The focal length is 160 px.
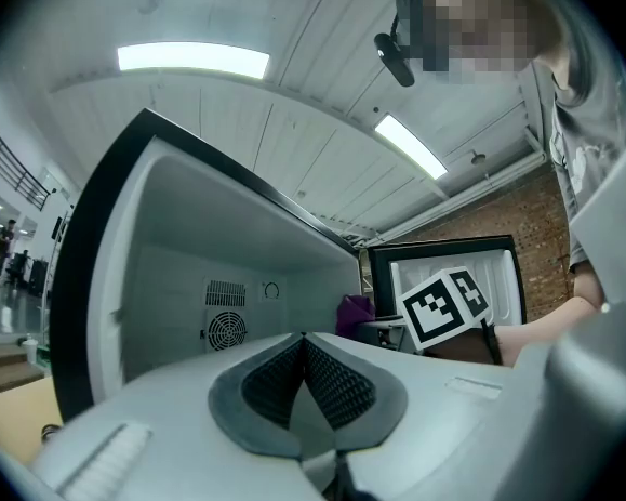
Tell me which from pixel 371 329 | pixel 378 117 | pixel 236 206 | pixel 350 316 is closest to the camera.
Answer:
pixel 236 206

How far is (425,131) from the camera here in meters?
1.494

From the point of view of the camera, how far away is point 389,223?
12.151 ft

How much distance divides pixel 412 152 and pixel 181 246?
202.4 centimetres

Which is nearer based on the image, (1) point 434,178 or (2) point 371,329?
(2) point 371,329

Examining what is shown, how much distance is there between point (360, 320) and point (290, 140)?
204.3 cm

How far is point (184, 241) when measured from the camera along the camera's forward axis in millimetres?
200

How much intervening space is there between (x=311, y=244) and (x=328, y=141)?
1976 mm

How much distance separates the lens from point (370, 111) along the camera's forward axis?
136.2 centimetres

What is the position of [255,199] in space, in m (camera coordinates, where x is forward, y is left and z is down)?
(0.142, 0.052, -0.047)

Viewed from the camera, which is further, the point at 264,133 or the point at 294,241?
the point at 264,133

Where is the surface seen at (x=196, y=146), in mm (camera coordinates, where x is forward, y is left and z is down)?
(95, 87, -80)

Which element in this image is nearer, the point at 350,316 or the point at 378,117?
the point at 350,316

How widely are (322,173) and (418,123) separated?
54.71 inches

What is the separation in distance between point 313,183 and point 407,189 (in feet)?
5.330

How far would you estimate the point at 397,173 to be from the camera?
221.9cm

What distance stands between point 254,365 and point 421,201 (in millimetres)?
3668

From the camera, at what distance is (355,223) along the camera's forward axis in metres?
3.695

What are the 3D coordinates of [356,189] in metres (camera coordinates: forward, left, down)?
(2.604, -0.724, -1.009)

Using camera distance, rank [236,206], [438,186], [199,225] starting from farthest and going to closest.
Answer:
[438,186] > [199,225] > [236,206]

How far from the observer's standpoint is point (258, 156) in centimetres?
187.1

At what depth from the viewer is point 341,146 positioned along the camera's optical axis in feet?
5.944

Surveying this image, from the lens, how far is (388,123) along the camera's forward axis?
1.170 meters
